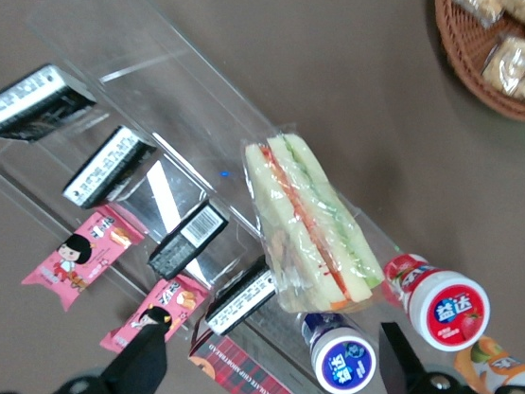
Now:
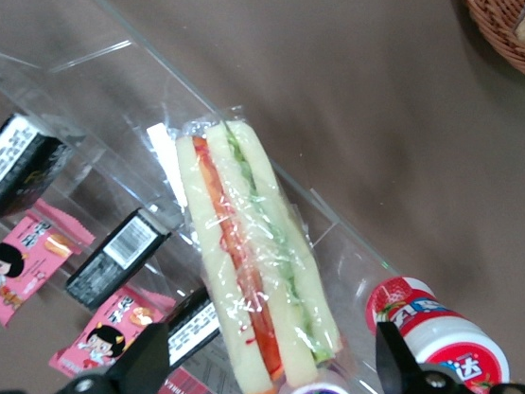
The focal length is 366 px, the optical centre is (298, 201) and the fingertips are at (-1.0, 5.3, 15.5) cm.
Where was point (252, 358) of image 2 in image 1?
[329, 283]
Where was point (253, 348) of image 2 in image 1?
[329, 277]
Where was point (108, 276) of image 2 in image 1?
[183, 253]
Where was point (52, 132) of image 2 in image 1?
[146, 140]
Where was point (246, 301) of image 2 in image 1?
[319, 249]
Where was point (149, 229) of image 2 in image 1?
[217, 216]
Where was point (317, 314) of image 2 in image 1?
[366, 258]
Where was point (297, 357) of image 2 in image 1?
[356, 284]
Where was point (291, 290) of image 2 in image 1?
[346, 244]
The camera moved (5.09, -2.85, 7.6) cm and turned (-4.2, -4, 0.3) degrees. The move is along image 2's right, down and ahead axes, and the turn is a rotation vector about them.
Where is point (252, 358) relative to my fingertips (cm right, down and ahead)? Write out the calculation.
Match in image 1: (329, 283)
Lens distortion: small
With the camera's turn undone = (329, 283) rotated by (4.2, 4, -0.3) degrees = (355, 256)
Shift in x = 355 - 252 = 103 px
Pixels from centre = 355 - 298 = 57 px
Depth = (focal length * move right - pixels from centre * move ahead) / shift = (366 * 5.09 - 57 * 7.6) / 103 = (1862.94 - 433.2) / 103 = 1429.74 / 103 = 13.9 cm
Right of the camera = (x - centre x) * depth / focal length = (252 - 298) * 13.9 / 366 = -1.7 cm
Down from the camera = (y - centre y) * depth / focal length = (358 - 201) * 13.9 / 366 = 6.0 cm
From the fingertips = (right, down, depth) - fingertips = (-1.7, 6.0, 13.9) - (-1.0, 5.3, 15.5) = (-0.7, 0.7, -1.6) cm
Between the fingers? yes
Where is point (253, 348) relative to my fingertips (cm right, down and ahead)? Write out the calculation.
Match in image 1: (329, 277)
Lens distortion: small
With the camera's turn undone = (329, 277) rotated by (4.2, 4, -0.3) degrees = (355, 250)
Shift in x = 355 - 253 = 102 px
Pixels from centre = 355 - 298 = 57 px
Depth = (focal length * move right - pixels from centre * move ahead) / shift = (366 * 5.09 - 57 * 7.6) / 102 = (1862.94 - 433.2) / 102 = 1429.74 / 102 = 14.0 cm
Right of the camera = (x - centre x) * depth / focal length = (253 - 298) * 14.0 / 366 = -1.7 cm
Down from the camera = (y - centre y) * depth / focal length = (348 - 201) * 14.0 / 366 = 5.6 cm
From the fingertips = (right, down, depth) - fingertips = (-1.7, 5.6, 14.0) - (-1.0, 5.3, 15.5) = (-0.7, 0.3, -1.5) cm
Between the fingers? yes
